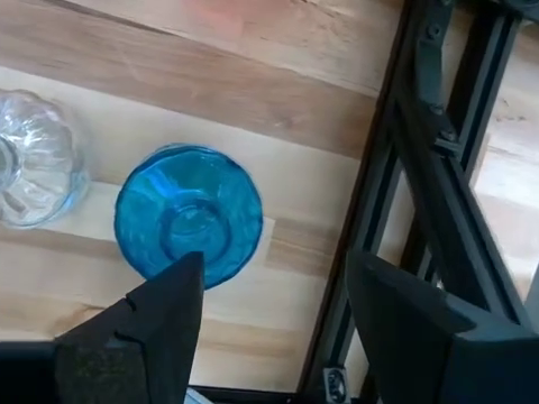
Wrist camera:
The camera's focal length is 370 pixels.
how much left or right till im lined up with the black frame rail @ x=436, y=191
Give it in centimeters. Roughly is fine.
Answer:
Right: 9 cm.
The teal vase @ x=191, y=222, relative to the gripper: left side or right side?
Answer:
Left.
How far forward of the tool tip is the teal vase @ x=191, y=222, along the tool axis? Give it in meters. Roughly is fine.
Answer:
0.04 m.
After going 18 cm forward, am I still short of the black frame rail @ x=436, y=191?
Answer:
No.
